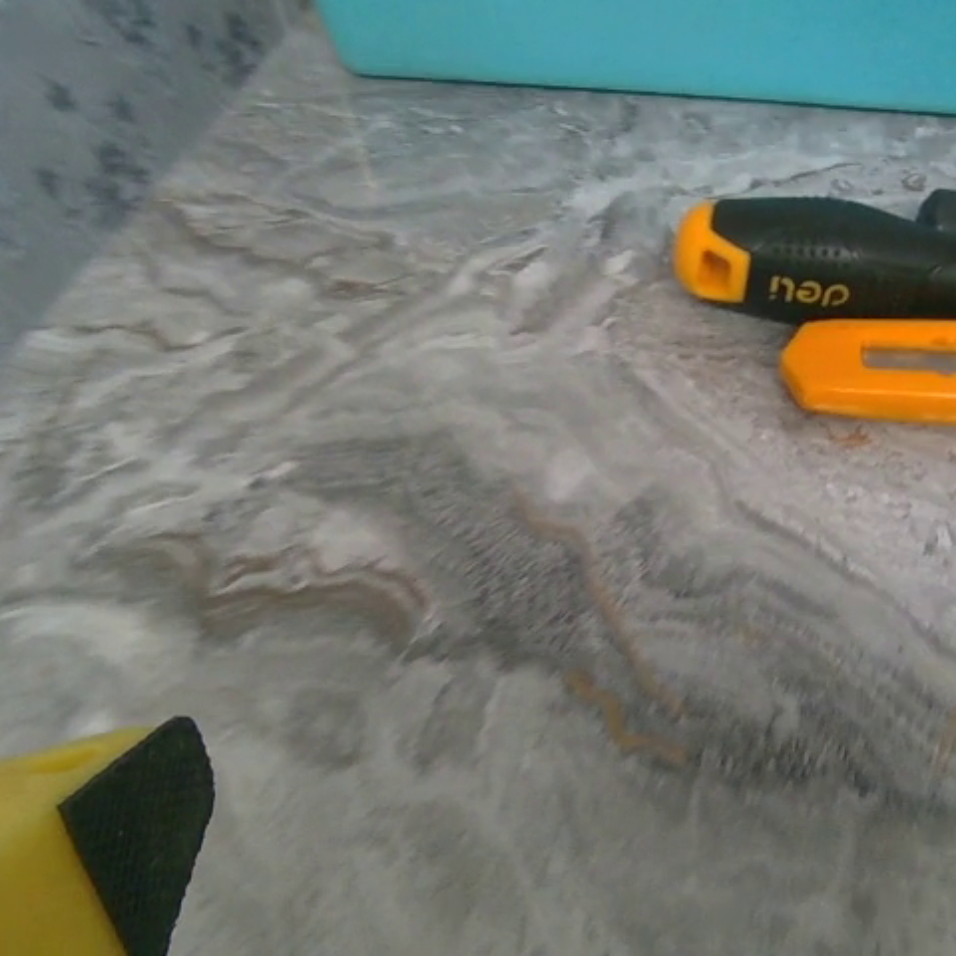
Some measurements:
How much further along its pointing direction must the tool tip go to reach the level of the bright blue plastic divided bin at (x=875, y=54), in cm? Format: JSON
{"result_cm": 20.2}
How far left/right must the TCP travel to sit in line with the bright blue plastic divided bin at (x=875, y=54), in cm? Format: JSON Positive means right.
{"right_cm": 9.0}
